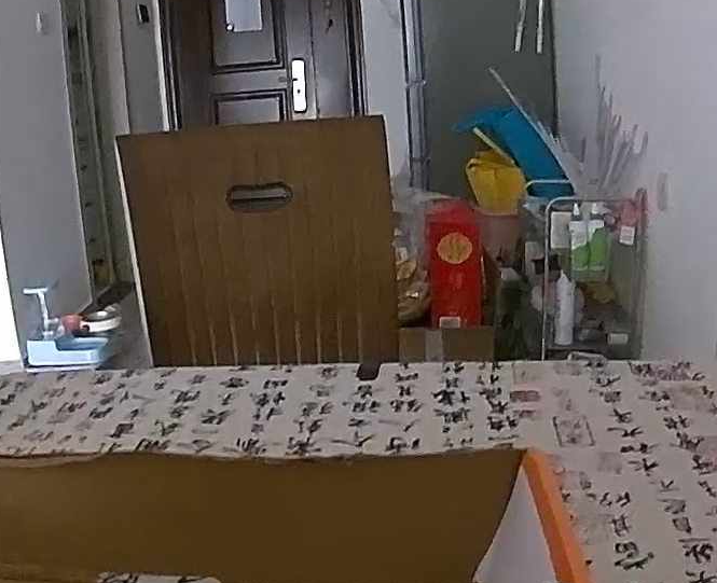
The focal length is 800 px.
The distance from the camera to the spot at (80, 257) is 3368 millimetres.
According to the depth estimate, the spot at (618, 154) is 2112 millimetres from the camera.
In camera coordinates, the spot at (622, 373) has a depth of 580 millimetres.
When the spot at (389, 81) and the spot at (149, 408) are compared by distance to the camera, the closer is the spot at (149, 408).
